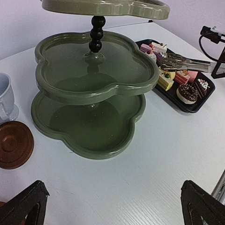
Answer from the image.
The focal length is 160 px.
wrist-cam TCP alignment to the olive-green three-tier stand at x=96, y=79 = Left: 0.030 meters; up: 0.025 meters
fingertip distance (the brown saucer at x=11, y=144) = 0.287 meters
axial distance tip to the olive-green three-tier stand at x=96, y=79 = 0.179 meters
